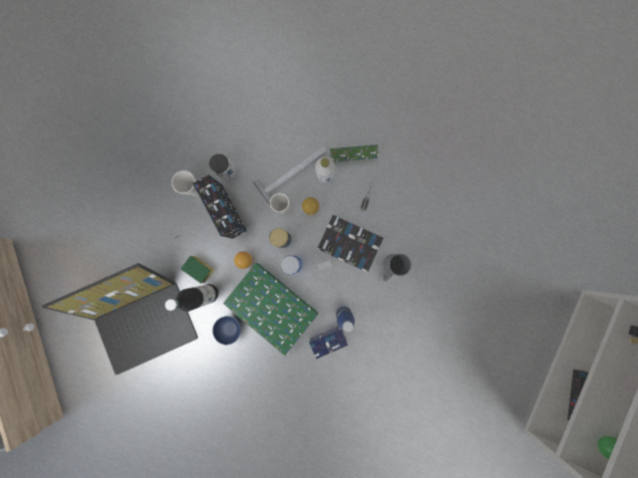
Query: depth of the cup at (184, 183)
Use m. Return JSON.
Result: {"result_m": 1.23}
Query: Camera distance of the bowl at (226, 330) (m)? Return JSON.
Result: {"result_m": 1.21}
Query: how far the box at (354, 152) from the bottle at (193, 298)
Use m. Return JSON.
Result: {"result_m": 0.76}
Query: Seen from the camera, which is farther off, the box at (354, 152) or the bottle at (193, 298)? Return JSON.
Result: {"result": "box"}
Query: How far into the scene is the surface at (260, 334), counting from the camera (m)? Return JSON.
Result: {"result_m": 1.16}
